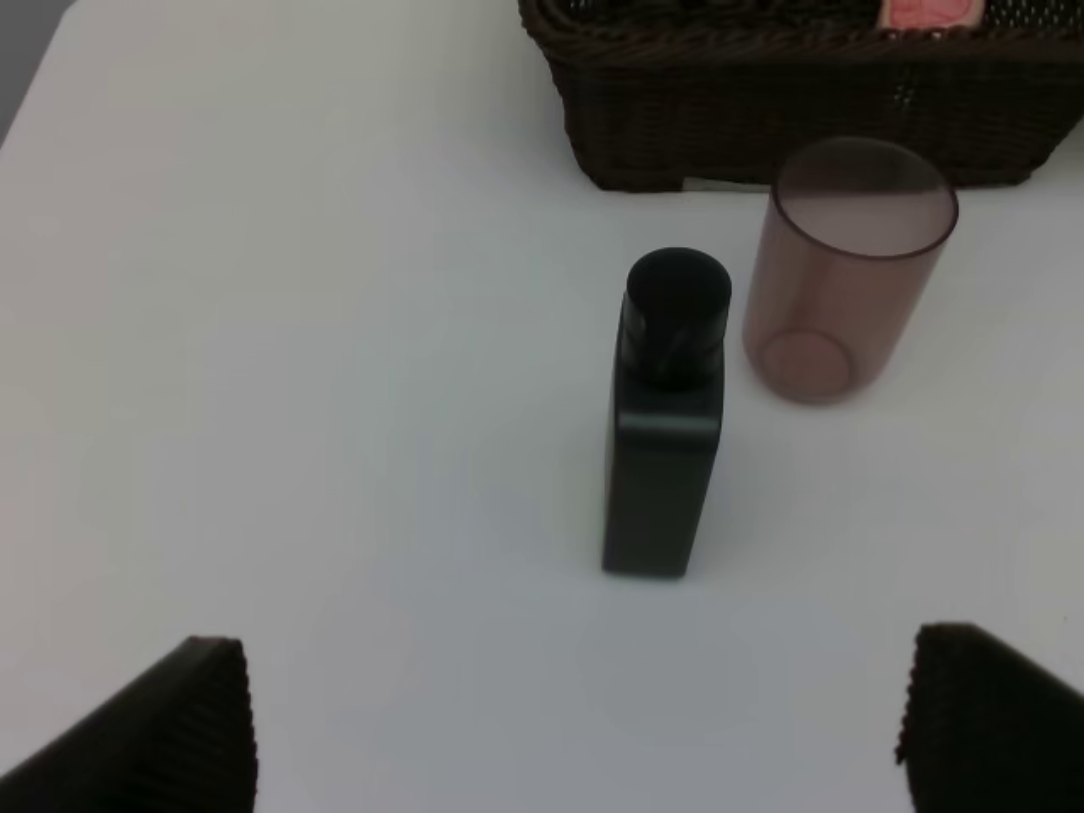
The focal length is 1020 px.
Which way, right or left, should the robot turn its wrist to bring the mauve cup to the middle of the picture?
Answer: right
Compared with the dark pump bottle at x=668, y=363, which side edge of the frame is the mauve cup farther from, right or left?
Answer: left
